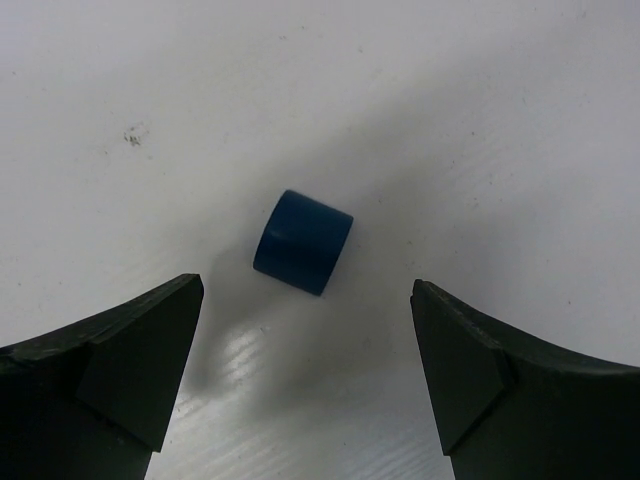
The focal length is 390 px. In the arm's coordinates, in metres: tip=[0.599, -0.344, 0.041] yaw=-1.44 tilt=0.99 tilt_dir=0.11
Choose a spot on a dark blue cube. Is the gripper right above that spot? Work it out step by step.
Dark blue cube: pixel (302, 243)
Going straight down, the gripper lands at: (304, 287)
Gap right in the image ≈ -0.001 m
Gap up in the image ≈ 0.016 m
Image right, in the arm's axes = (cos(yaw), sin(yaw)) = (cos(-1.44), sin(-1.44)) = (0.130, -0.991)
Image up, in the arm's axes = (-sin(yaw), cos(yaw)) = (0.991, 0.130)
Move = gap right × image right + gap up × image up = -0.001 × (0.130, -0.991) + 0.016 × (0.991, 0.130) = (0.016, 0.003) m
Target = tip + move = (0.599, -0.344) + (0.016, 0.003) = (0.615, -0.341) m
Distance to move = √(0.016² + 0.003²) = 0.016 m
Lined up (within 0.02 m)? 0.016 < 0.02, so yes
